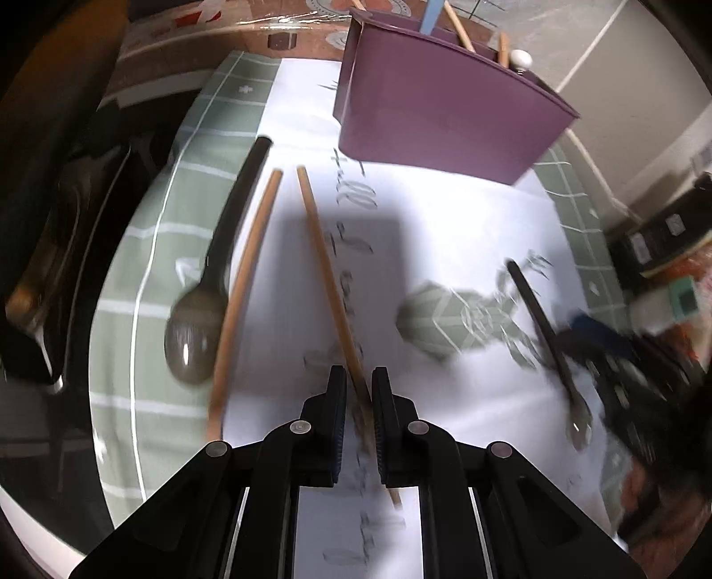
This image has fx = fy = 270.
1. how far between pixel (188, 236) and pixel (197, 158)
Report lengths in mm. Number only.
63
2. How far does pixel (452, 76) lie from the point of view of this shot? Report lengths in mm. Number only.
114
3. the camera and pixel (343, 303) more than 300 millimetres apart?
No.
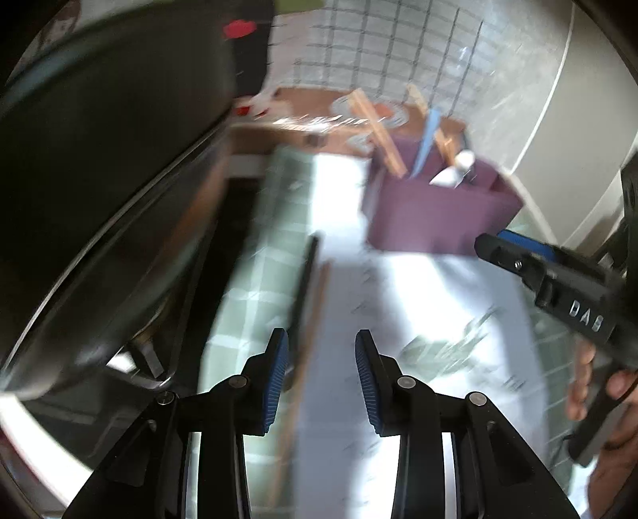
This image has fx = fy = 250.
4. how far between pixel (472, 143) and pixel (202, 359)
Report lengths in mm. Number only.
496
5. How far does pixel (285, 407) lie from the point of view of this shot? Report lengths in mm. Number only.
170
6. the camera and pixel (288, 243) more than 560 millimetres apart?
No.
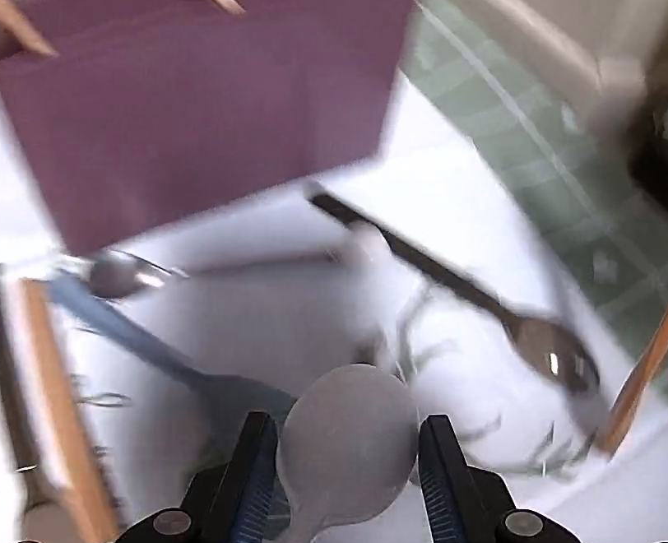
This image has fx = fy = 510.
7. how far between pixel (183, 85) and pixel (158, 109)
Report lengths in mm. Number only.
13
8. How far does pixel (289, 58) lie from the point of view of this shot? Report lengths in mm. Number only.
190
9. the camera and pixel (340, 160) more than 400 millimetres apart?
No.
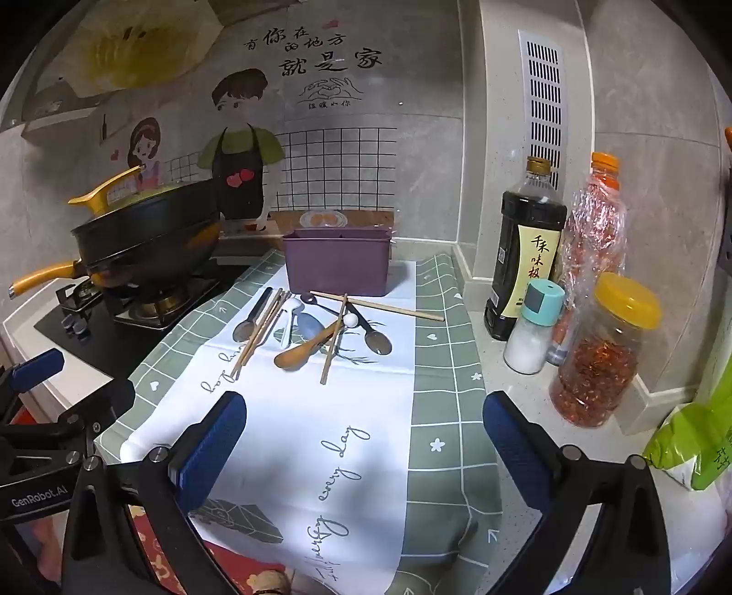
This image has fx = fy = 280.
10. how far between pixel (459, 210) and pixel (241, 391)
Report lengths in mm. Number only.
549
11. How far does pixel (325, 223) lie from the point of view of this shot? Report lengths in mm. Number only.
641
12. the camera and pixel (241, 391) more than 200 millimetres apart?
Yes.
